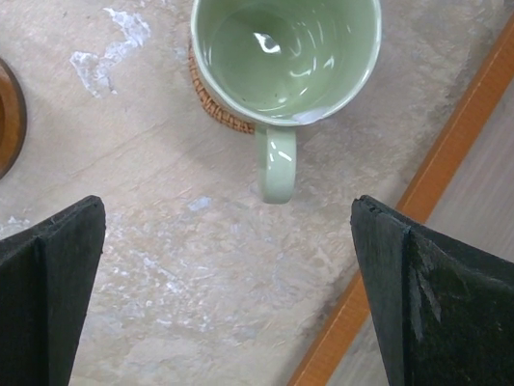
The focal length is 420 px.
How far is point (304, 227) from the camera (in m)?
0.29
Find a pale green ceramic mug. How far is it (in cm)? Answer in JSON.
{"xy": [285, 18], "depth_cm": 26.9}
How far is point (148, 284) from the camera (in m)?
0.29
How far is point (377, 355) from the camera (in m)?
0.30
